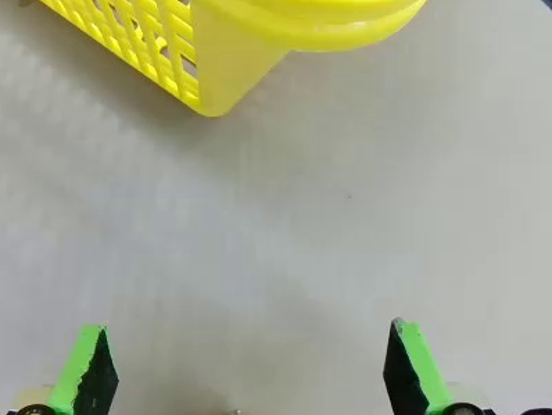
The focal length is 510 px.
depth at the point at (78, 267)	244 mm.
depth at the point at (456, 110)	267 mm.
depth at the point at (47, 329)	239 mm.
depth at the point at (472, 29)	274 mm.
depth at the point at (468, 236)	260 mm.
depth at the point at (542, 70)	276 mm.
